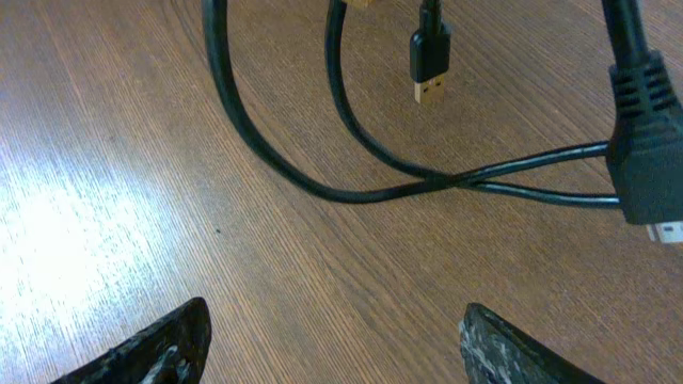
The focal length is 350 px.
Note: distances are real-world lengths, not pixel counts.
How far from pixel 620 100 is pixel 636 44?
16 mm

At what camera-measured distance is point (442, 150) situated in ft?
0.80

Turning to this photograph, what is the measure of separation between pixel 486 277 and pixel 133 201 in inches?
9.96

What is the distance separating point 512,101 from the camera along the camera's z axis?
0.822ft

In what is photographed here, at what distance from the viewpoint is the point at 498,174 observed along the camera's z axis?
0.23 meters

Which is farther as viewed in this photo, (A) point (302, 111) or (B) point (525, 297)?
(A) point (302, 111)

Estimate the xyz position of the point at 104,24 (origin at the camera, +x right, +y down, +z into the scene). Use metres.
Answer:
(-0.234, -0.166, 0.342)

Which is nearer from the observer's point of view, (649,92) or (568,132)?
(649,92)

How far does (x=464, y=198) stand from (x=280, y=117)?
0.15m

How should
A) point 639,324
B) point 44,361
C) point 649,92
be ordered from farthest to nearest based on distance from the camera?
point 44,361 → point 639,324 → point 649,92

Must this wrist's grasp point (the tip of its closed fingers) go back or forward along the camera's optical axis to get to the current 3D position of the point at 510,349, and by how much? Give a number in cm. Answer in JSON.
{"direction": "back", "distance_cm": 2.7}

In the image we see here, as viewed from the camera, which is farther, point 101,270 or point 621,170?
point 101,270

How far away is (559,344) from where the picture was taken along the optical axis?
0.19 metres

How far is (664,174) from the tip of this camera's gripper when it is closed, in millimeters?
108

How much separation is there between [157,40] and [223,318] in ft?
0.87

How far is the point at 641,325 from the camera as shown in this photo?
7.42 inches

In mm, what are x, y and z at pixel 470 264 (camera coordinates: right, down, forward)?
(81, 45, 212)

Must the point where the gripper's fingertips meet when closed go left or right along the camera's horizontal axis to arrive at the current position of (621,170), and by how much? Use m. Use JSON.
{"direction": "right", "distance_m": 0.092}

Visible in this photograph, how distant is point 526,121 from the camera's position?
0.798 feet

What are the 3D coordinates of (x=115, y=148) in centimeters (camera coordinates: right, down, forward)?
(-18.2, -3.4, 28.1)

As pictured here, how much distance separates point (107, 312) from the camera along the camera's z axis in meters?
0.23

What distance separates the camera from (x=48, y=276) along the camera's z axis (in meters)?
0.25

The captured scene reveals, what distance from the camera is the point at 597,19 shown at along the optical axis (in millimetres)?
268

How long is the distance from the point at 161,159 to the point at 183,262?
88mm

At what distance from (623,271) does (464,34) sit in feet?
0.66

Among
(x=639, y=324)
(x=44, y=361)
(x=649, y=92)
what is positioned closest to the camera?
(x=649, y=92)

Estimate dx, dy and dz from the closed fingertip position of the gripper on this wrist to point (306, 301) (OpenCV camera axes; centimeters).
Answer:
(-2.0, 3.4, 12.2)
